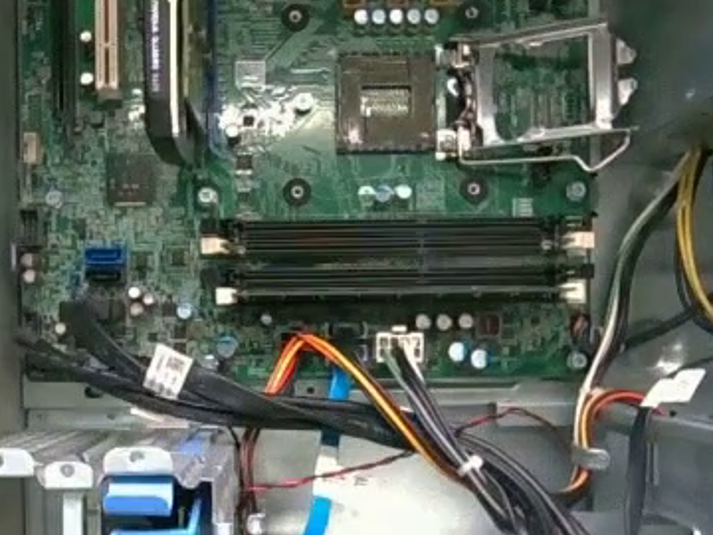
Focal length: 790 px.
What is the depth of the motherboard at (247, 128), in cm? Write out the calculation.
Physical size ~ 24.4 cm
Edges: (20, 128), (612, 128)
Size in pixels = 612 - 20 = 592 px
Depth = focal length * physical size / size in pixels = 790 * 24.4 / 592 = 32.6 cm
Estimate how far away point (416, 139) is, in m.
0.331
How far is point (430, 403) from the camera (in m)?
0.287
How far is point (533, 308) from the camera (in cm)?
33.4
